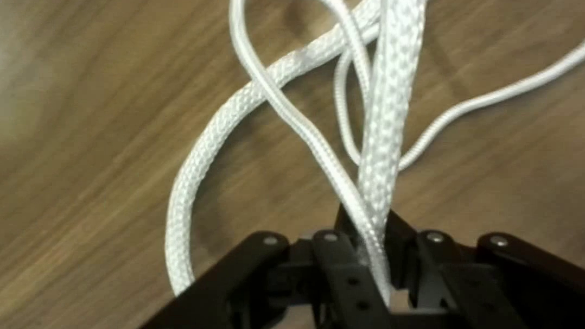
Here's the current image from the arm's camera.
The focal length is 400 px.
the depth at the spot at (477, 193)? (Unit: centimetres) 26.1cm
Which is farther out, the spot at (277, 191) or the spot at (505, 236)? the spot at (277, 191)
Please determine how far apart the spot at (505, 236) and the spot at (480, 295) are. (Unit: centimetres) 4.0cm
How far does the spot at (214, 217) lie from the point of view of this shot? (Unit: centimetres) 25.3cm
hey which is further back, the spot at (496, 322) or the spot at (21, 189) the spot at (21, 189)
